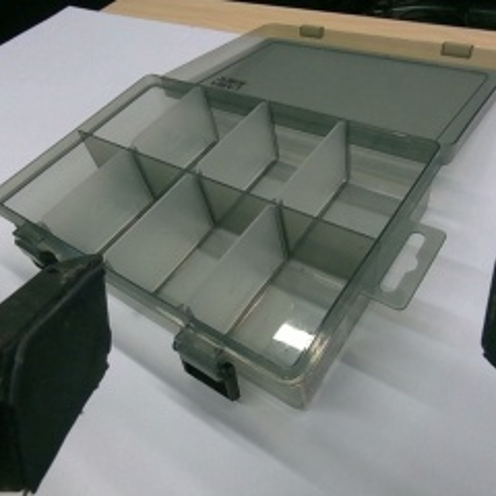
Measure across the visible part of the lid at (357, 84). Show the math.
True span ≈ 20.1 cm
Endpoints: (205, 55), (484, 108)
Span in pixels = √((484 − 205)² + (108 − 55)²) = 284 px
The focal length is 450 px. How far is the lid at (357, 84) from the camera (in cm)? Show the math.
Depth = focal length × true span / span in pixels = 450 × 20.1 / 284 = 31.8 cm
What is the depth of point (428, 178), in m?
0.198
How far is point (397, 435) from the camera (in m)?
0.167
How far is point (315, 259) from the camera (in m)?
0.212
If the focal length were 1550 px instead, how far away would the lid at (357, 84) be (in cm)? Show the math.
Depth = focal length × true span / span in pixels = 1550 × 20.1 / 284 = 109.7 cm
